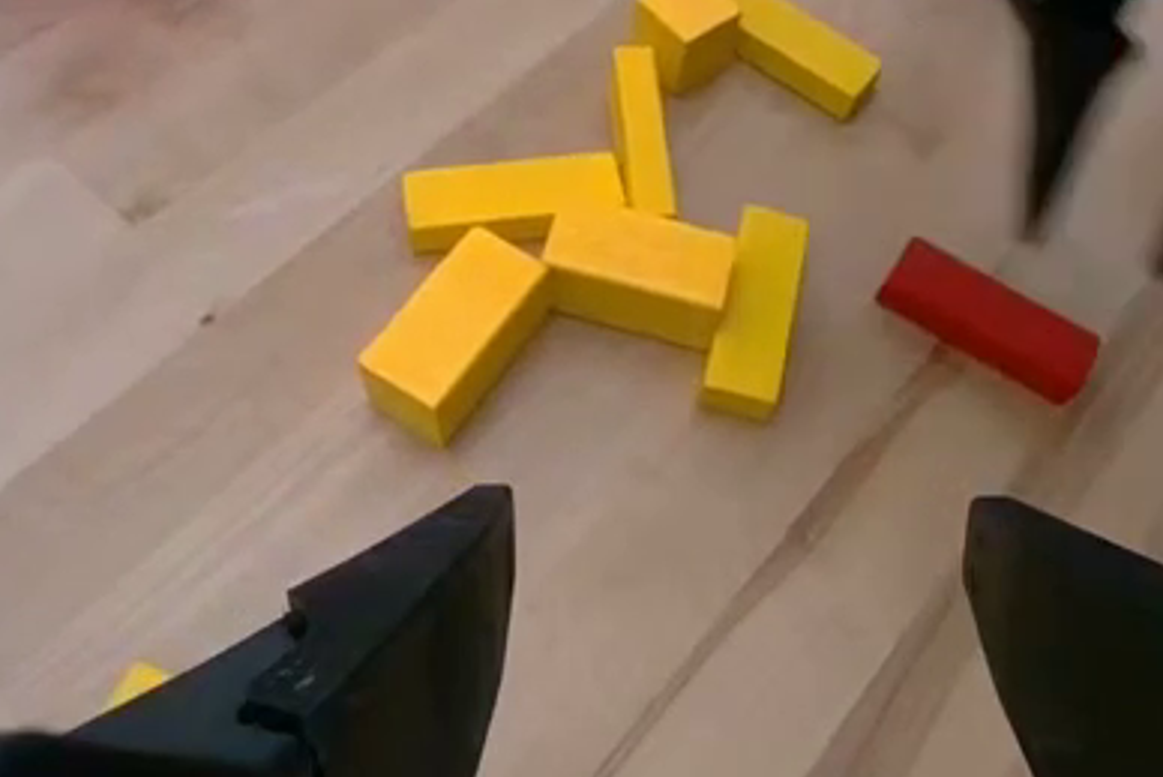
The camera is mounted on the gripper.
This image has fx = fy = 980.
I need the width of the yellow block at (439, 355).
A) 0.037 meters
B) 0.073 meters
A
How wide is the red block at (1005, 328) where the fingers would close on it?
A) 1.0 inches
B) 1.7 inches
A
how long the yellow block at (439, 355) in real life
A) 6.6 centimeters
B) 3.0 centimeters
A
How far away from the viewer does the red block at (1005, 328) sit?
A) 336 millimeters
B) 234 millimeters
A
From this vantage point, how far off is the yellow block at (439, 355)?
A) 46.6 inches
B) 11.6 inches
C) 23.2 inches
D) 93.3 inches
B
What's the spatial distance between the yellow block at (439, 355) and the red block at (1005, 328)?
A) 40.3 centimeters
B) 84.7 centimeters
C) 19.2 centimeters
C
